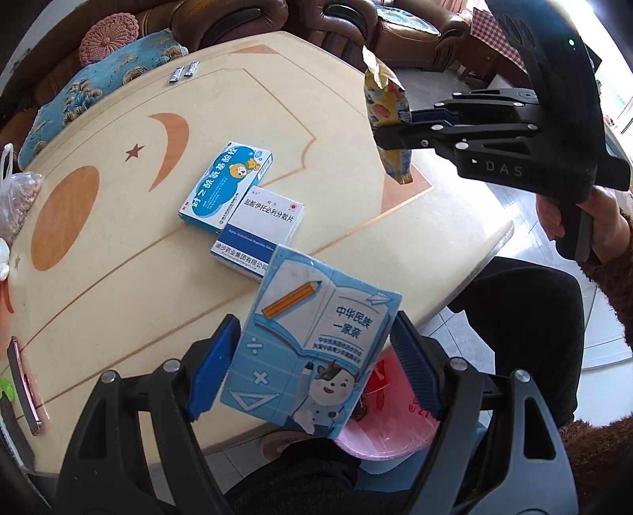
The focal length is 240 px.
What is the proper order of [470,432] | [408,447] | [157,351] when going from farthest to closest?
[408,447], [157,351], [470,432]

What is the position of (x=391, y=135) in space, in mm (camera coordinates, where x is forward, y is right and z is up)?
(145, 50, 80)

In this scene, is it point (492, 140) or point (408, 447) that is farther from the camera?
point (408, 447)

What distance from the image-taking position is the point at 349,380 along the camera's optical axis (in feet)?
0.326

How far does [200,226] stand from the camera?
9.08 inches

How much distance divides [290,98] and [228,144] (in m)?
0.160

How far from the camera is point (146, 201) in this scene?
0.810ft

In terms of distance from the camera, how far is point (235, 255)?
21.1 cm

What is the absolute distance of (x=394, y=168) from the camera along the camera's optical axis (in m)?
0.174

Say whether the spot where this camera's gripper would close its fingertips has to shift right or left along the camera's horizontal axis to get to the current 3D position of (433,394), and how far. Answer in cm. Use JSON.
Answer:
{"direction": "right", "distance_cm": 3.8}

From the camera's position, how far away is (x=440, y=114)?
0.440 ft

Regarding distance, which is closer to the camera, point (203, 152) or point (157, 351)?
point (157, 351)

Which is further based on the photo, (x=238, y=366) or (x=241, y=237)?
(x=241, y=237)

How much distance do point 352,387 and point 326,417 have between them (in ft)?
0.066

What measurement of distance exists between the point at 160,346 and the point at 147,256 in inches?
3.92

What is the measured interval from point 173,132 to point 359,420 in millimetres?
723

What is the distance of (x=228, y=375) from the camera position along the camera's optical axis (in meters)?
0.096

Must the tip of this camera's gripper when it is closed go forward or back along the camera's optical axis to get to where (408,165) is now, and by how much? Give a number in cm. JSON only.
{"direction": "forward", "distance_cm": 4.2}

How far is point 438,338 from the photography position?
67.8cm

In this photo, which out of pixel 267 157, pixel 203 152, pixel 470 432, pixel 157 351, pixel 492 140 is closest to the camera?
pixel 470 432

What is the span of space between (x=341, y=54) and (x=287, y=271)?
146.8 cm

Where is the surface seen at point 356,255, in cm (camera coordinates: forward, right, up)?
(24.6, 4.0, -0.1)

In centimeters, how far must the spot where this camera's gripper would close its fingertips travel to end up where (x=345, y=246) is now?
12.9

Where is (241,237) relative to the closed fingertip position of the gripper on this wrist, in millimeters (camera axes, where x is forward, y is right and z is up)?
(87, -69, 50)

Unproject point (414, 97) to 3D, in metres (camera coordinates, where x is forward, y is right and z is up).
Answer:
(1.168, 0.592, 0.952)

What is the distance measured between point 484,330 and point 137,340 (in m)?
0.657

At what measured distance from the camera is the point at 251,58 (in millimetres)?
401
